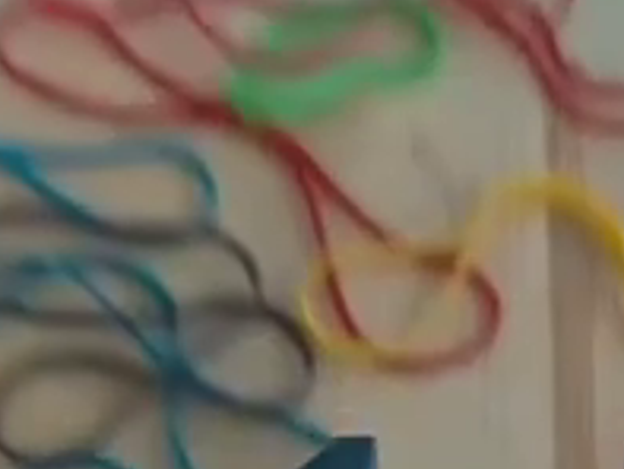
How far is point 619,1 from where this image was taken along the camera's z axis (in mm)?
312

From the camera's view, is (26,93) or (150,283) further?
(26,93)

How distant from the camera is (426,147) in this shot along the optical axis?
267 mm

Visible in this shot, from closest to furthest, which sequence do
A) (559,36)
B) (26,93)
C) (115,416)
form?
(115,416)
(26,93)
(559,36)

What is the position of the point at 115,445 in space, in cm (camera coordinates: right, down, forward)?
(-3.9, 4.2, 20.9)

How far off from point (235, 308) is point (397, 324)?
0.119 ft

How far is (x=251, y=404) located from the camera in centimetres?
21.7

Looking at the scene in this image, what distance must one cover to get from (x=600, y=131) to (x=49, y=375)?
0.513ft

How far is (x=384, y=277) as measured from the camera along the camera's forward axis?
0.241 m

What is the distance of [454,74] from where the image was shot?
284 millimetres

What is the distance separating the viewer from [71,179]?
0.809ft

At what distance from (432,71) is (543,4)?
0.048 m

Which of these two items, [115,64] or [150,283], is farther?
[115,64]

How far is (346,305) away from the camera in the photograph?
0.235 meters

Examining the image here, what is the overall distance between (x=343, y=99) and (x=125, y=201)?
0.064 metres

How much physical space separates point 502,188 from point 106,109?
0.326 ft

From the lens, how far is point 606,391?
230 mm

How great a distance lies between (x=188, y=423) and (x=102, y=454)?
0.059ft

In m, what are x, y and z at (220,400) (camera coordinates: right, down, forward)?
(-0.019, 0.035, 0.217)

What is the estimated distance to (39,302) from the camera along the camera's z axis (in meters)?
0.226

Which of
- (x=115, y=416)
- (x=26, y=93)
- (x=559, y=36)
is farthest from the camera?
(x=559, y=36)

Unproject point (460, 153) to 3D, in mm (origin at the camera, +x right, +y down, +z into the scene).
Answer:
(39, -21, 267)
